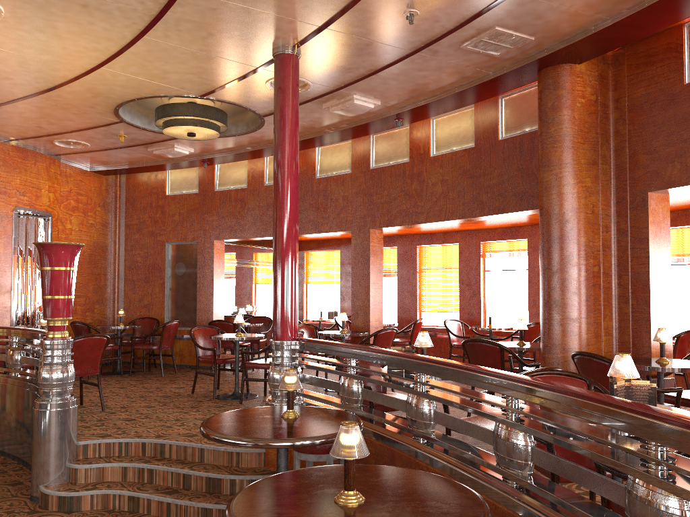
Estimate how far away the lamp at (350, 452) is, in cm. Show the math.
Edge pixels: (353, 421), (344, 507)
True size ≈ 28.3 cm
Size in the image = √((353 − 344)² + (507 − 421)²) = 86 px
Focal length ≈ 600 px
Distance from the camera = focal length × true size / size in the image = 600 × 28.3 / 86 = 197.4 cm
